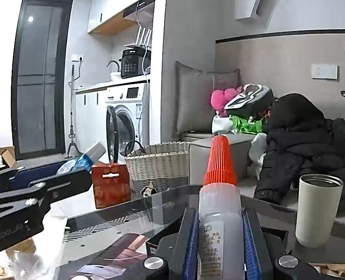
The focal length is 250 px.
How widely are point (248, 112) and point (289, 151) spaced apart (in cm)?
44.9

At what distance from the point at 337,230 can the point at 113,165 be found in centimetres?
138.4

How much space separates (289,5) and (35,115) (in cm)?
294.7

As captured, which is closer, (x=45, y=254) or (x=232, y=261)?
(x=232, y=261)

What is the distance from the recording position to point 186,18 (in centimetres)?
164.0

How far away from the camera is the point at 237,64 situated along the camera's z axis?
1746 mm

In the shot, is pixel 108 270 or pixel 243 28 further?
pixel 243 28

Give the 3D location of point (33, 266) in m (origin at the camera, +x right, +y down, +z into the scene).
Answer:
(-0.248, 0.203, 0.331)

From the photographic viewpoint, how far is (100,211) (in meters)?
0.58

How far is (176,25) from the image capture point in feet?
5.25

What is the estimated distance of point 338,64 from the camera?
1176 millimetres

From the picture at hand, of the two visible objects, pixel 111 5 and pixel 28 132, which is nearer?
pixel 111 5

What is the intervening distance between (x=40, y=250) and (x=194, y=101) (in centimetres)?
137.4

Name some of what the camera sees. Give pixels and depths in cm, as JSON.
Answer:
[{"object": "beige cup", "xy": [316, 214], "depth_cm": 36.2}, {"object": "white glue bottle", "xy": [219, 239], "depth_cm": 10.0}]

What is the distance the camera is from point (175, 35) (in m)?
1.61

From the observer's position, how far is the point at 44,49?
2.72 meters

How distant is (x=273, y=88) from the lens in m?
1.53

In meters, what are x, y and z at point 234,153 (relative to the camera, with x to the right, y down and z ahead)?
(0.264, 0.060, 1.034)
